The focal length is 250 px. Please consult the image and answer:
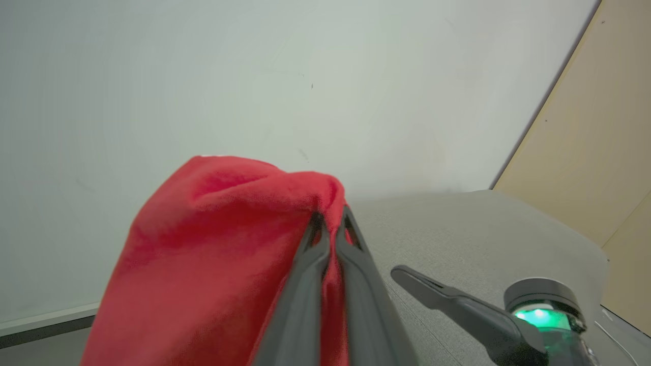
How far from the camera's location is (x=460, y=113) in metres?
0.938

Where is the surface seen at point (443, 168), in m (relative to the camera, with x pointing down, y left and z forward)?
(-0.113, -0.519, 1.092)

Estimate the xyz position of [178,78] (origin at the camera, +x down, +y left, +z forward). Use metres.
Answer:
(-0.198, 0.252, 0.417)

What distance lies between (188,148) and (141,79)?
0.453 ft

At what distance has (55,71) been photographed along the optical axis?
0.328 meters

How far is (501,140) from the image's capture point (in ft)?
4.216

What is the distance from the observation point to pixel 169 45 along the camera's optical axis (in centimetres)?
38.8

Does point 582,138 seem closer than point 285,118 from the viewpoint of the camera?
No

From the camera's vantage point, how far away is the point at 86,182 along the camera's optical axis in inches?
16.34

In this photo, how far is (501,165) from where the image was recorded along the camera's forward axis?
58.21 inches

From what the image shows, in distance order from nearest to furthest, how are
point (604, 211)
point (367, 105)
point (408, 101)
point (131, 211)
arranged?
1. point (131, 211)
2. point (367, 105)
3. point (408, 101)
4. point (604, 211)

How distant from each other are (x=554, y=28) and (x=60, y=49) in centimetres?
154.4

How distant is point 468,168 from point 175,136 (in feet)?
4.144

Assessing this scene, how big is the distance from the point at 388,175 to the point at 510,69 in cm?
67.5

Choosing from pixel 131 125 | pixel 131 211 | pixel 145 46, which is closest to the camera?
pixel 145 46

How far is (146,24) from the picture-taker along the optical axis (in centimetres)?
35.9

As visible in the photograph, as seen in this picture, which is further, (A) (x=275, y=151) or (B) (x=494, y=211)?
(B) (x=494, y=211)

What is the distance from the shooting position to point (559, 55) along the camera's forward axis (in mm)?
1116

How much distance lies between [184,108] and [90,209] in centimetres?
25.3

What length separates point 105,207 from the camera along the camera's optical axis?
0.451m

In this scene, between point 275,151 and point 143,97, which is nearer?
point 143,97

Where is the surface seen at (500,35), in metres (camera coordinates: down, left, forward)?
(-0.539, -0.595, 0.817)

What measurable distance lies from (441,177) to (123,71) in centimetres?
113.6
